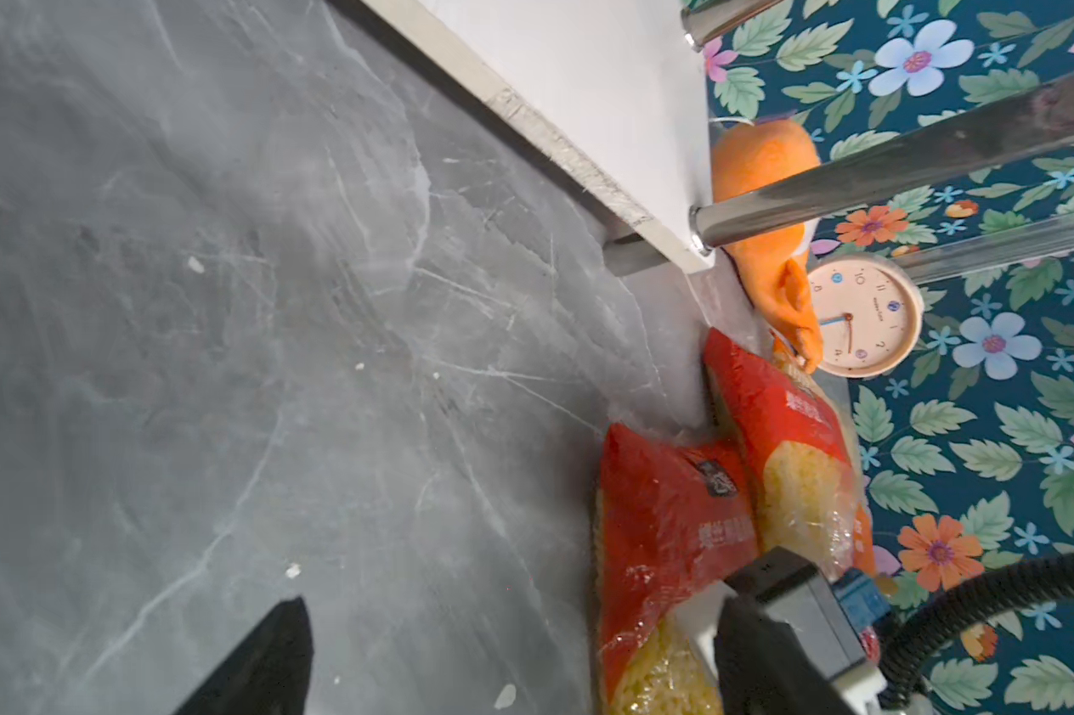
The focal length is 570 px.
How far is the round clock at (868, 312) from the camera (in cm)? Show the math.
True size ≈ 12.4 cm
Opposite edges: (861, 253), (876, 373)
Size in pixels = sqrt((876 - 861)^2 + (373 - 253)^2) = 121 px
Distance from the camera = focal length * true size / size in pixels = 570 * 12.4 / 121 = 58.4 cm
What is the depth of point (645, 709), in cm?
29.0
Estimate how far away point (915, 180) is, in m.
0.28
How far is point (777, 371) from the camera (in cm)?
44.4
